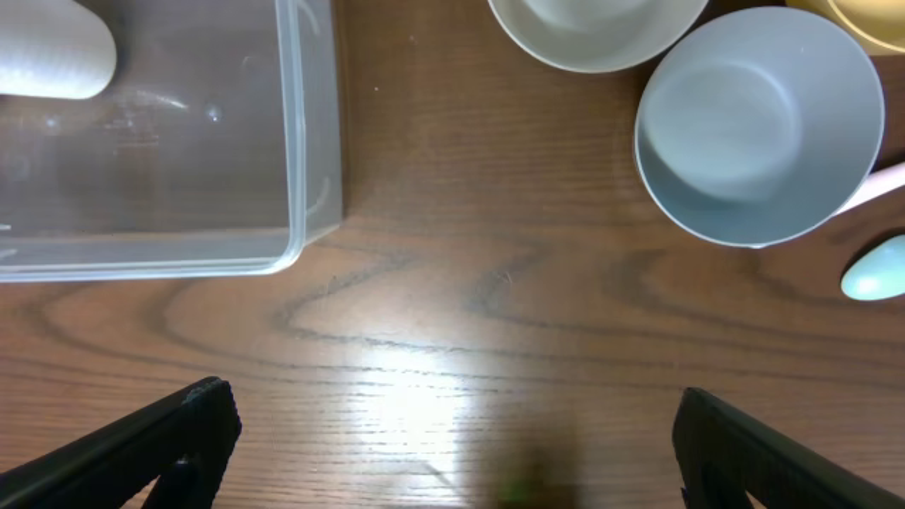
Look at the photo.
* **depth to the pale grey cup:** 10.7in
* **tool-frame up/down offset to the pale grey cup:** 1.1in up
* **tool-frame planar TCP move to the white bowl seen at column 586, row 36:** 3.2in right, 3.0in up
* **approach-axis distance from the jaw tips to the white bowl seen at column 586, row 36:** 9.2in
